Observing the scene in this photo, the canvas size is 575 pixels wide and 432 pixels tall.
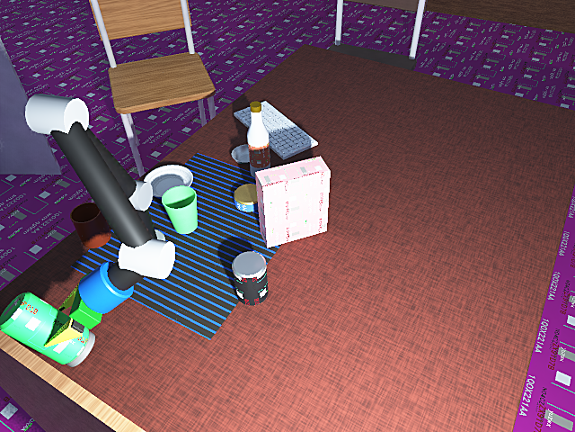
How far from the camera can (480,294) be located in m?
1.081

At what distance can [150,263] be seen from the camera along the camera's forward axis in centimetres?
77.3

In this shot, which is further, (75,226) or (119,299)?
(75,226)

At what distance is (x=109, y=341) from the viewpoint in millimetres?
1013

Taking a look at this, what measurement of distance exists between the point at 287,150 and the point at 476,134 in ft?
2.016

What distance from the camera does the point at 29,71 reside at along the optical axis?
10.461 ft

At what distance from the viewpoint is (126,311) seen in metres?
1.065

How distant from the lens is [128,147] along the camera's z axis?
2.566 meters

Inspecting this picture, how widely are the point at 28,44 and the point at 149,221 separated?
3125mm

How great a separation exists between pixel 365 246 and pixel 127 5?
1.632 metres

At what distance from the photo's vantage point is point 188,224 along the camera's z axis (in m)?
1.204

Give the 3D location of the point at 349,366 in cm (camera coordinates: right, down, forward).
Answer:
(12.6, 30.7, 96.2)

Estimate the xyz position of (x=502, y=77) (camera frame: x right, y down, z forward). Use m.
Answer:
(1.378, -0.883, 3.017)

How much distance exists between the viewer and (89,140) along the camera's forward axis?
786 millimetres

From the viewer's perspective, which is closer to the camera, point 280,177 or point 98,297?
point 98,297

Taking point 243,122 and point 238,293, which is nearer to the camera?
point 238,293

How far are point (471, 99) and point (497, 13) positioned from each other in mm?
2408

